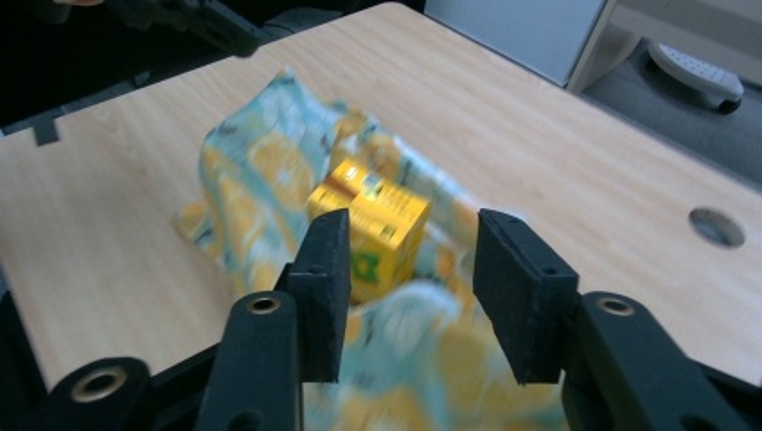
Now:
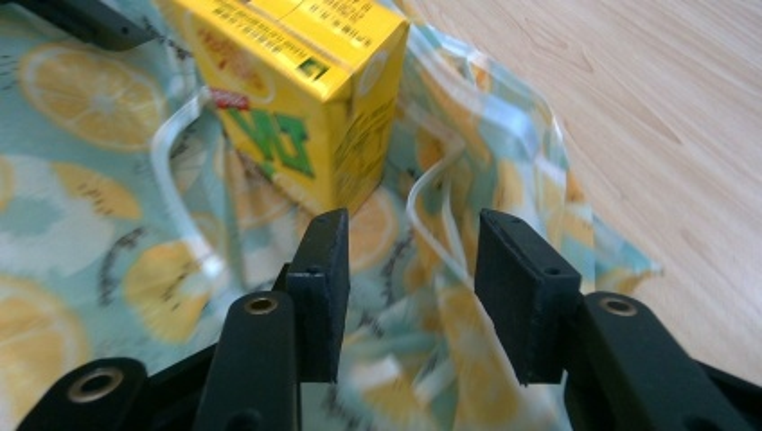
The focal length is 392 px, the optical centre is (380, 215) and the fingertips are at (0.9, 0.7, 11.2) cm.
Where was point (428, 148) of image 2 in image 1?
[444, 259]
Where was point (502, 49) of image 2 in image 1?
[481, 188]
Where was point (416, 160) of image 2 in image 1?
[434, 269]
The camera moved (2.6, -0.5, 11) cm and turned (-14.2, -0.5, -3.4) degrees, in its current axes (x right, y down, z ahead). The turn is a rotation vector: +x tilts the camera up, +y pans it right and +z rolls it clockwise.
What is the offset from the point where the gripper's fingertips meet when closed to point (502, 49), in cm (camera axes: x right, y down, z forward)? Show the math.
In image 1: (481, 188)
Lens distortion: small
Without the rotation = (481, 188) rotated by (14.2, 0.5, 3.4) degrees = (494, 93)
Shift in y = 93 - 49 = 44 px
Pixels from centre = 93 - 215 = -122 px
Depth = (focal length * move down - pixels from centre * move ahead) / shift = (392 * (-0.5) - (-122) * 11) / 44 = (-196 - (-1342)) / 44 = 1146 / 44 = 26.0 cm
Right of the camera = (x - centre x) * depth / focal length = (502 - 380) * 26.0 / 392 = 8.1 cm
Down from the camera = (y - centre y) * depth / focal length = (49 - 215) * 26.0 / 392 = -11.0 cm
From the fingertips = (right, down, depth) - fingertips = (8.1, -11.0, 26.0) - (0.9, 0.7, 11.2) = (7.2, -11.7, 14.8) cm
Between the fingers? no
